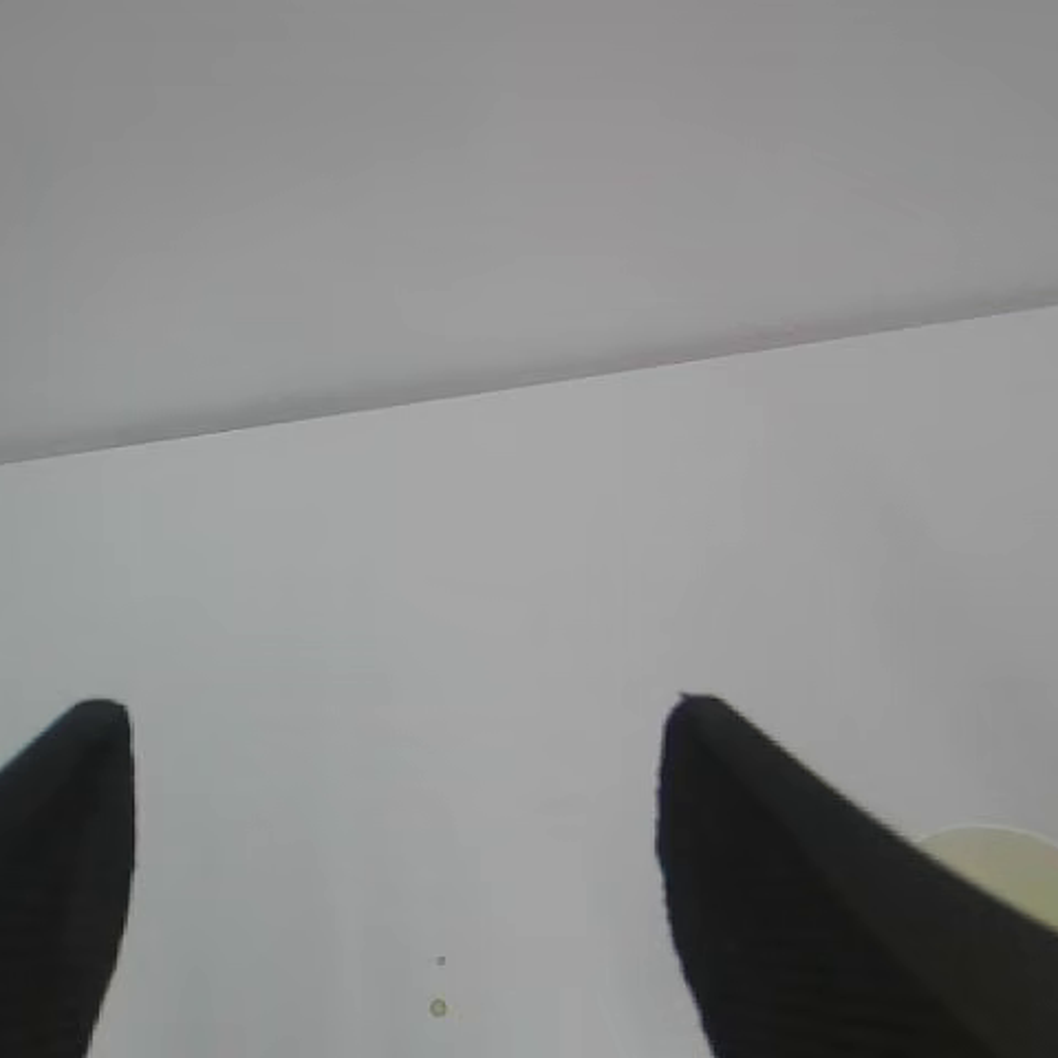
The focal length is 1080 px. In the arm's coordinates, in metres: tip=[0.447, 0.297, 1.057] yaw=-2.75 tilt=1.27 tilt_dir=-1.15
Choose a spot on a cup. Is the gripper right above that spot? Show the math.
Cup: at (1019, 865)
Going straight down, the gripper lands: below the picture
Error right in the picture: about 0.179 m
Error up in the picture: about 0.123 m
Picture right, in the arm's axes = (cos(yaw), sin(yaw)) = (cos(-2.75), sin(-2.75)) = (-0.924, -0.382)
Picture up, in the arm's axes = (-sin(yaw), cos(yaw)) = (0.382, -0.924)
Move = error right * picture right + error up * picture up = 0.179 * (-0.924, -0.382) + 0.123 * (0.382, -0.924) = (-0.118, -0.182) m
Target = tip + move = (0.447, 0.297) + (-0.118, -0.182) = (0.329, 0.115) m
Distance to move = sqrt((-0.118)^2 + (-0.182)^2) = 0.217 m
Lined up (within 0.02 m)? 0.217 >= 0.02, so no
